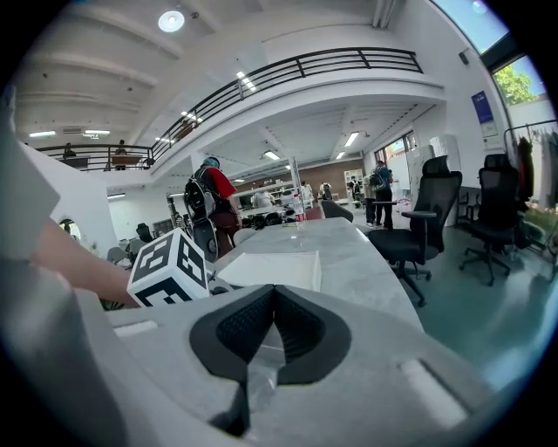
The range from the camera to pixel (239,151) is 372.9 cm.
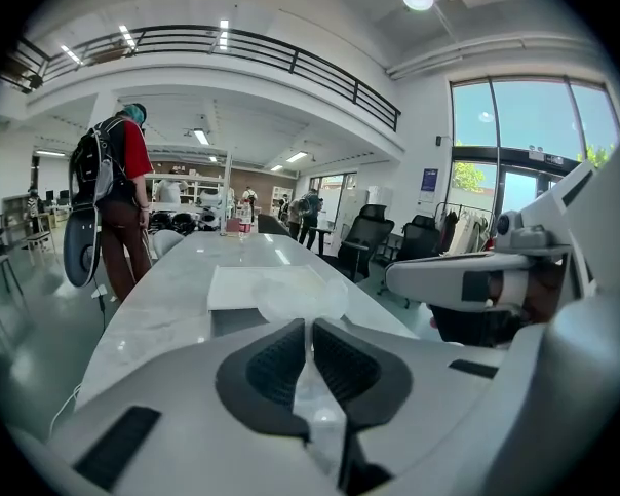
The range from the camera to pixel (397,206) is 306.5 cm.
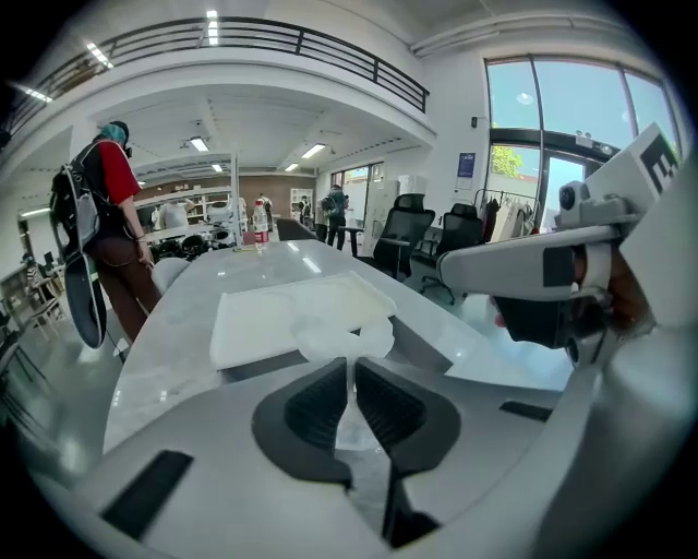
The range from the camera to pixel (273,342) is 17.0 cm.
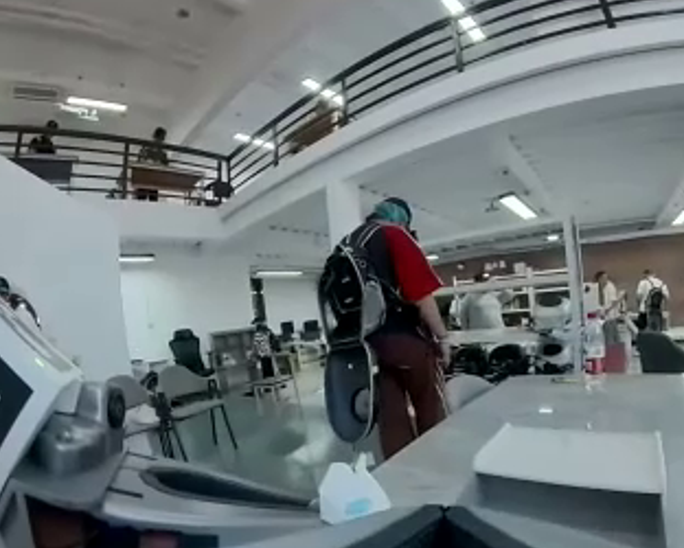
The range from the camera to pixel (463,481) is 43.7 cm.
